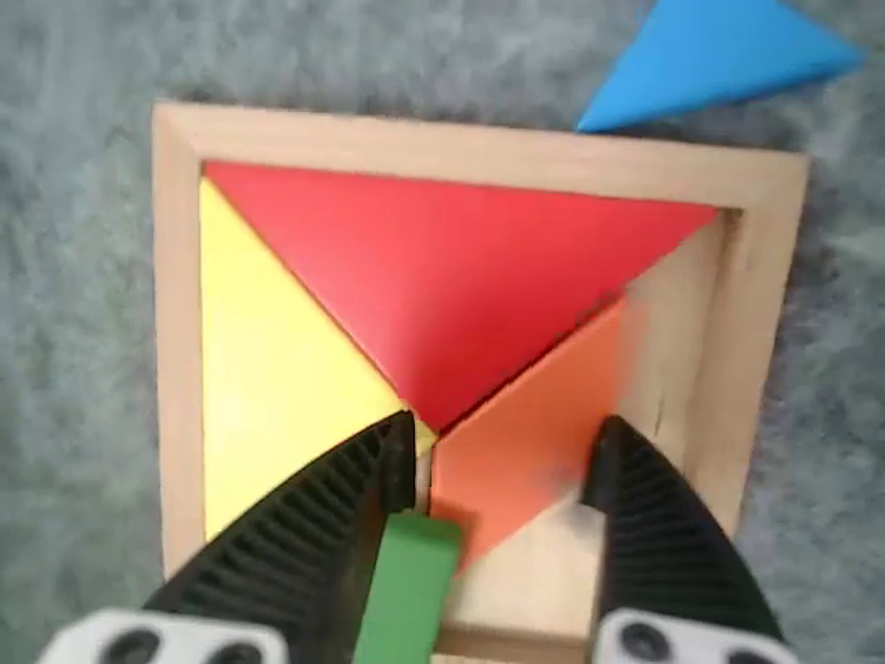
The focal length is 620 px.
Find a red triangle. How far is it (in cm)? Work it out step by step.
Position in the image: (452, 280)
Edge pixels: (438, 431), (461, 184)
Span in the image = sqrt((461 - 438)^2 + (431 - 184)^2) = 248 px
True span: about 4.8 cm
Distance from the camera = focal length * true span / span in the image = 620 * 4.8 / 248 = 12.0 cm
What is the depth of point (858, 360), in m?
0.123
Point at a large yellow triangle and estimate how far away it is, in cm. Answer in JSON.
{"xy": [291, 386], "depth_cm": 12.6}
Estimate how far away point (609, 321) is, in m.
0.118
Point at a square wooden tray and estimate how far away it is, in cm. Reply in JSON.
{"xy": [520, 607], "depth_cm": 14.2}
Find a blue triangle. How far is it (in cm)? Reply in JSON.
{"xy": [699, 54], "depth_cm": 10.7}
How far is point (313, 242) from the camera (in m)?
0.119
